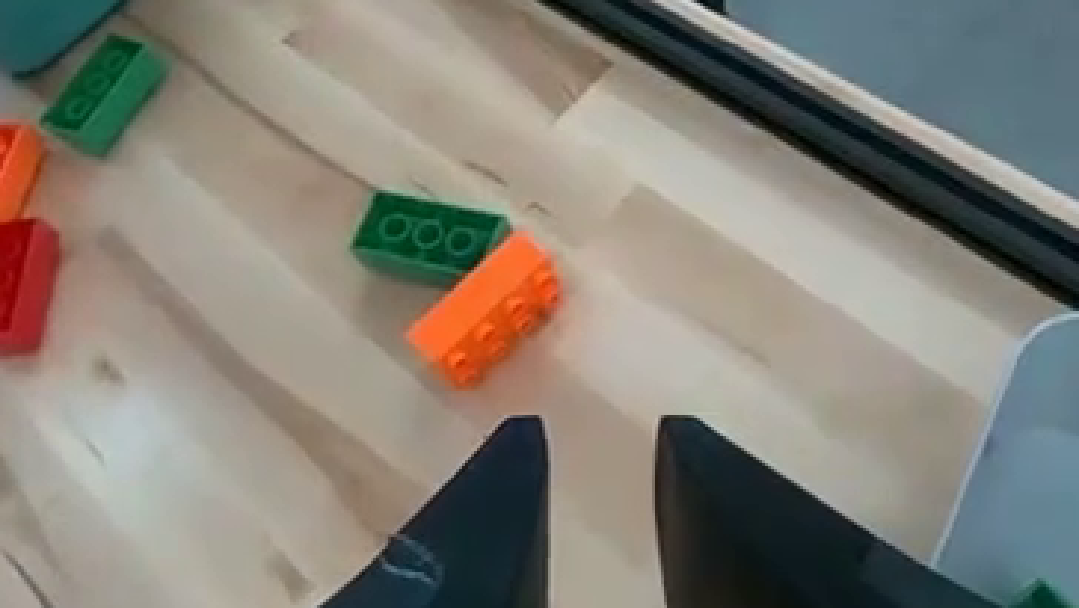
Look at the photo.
Question: Sweeping across the picture rightward, which of the red block at (x=16, y=262) or the orange block at (x=496, y=306) gets touched first?
Answer: The red block.

Question: Starting at the orange block at (x=496, y=306) in the picture, which direction, left or right, leads horizontally to the red block at (x=16, y=262)?
Answer: Left.

Question: If you swept your gaze across the photo from one side edge to the other, which edge, left or right, should you start from to reach the green block at (x=108, y=90) as late as possible?
Answer: Right.

